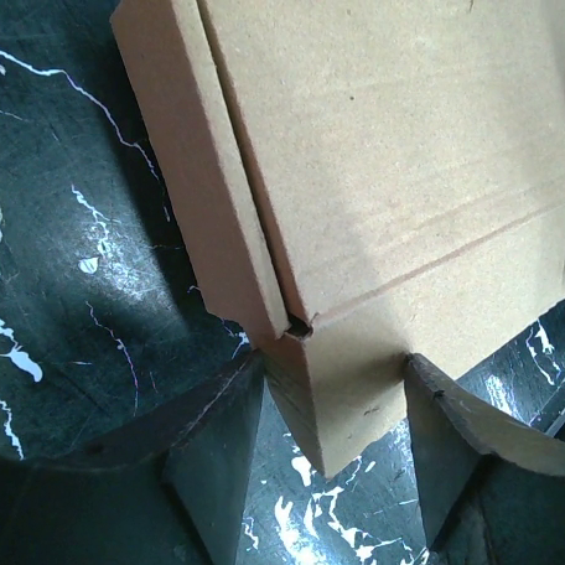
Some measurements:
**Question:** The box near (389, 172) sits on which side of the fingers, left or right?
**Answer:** Right

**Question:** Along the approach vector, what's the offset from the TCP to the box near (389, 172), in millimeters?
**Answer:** 31 mm

